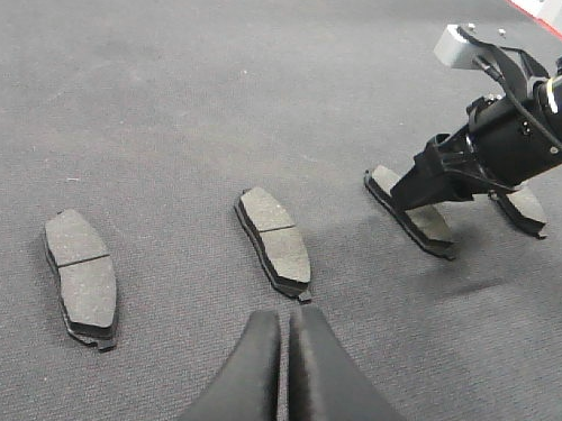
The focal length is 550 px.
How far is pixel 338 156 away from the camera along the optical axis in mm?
525

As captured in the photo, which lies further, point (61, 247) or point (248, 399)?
point (61, 247)

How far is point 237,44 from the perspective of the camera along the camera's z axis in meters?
0.646

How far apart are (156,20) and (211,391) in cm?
62.3

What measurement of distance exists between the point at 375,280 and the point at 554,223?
21.9 centimetres

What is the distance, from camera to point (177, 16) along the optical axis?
0.664 metres

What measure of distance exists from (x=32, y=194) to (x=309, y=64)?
1.194 ft

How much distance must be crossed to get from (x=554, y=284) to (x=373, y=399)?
17.21 inches

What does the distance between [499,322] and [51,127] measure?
38.9 centimetres

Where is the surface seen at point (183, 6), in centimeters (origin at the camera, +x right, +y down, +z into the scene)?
(-12.0, -25.3, 68.7)

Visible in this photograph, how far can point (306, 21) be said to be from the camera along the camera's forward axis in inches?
29.06

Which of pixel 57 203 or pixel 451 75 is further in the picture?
pixel 451 75

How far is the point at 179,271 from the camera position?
383mm

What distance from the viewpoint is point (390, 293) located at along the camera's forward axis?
41.3 centimetres

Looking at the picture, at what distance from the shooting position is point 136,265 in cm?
37.9

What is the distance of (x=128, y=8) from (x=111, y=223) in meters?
0.357

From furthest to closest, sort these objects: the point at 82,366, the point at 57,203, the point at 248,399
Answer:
1. the point at 57,203
2. the point at 82,366
3. the point at 248,399

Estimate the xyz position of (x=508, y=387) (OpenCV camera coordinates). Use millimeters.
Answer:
(154, 121, 377)

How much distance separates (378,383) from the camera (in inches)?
14.00

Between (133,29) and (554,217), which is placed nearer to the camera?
(554,217)

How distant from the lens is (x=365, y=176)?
1.657 feet

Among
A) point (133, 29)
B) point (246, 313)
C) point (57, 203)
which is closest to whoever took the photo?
point (246, 313)

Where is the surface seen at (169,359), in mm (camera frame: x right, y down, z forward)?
(-67, 90, 334)
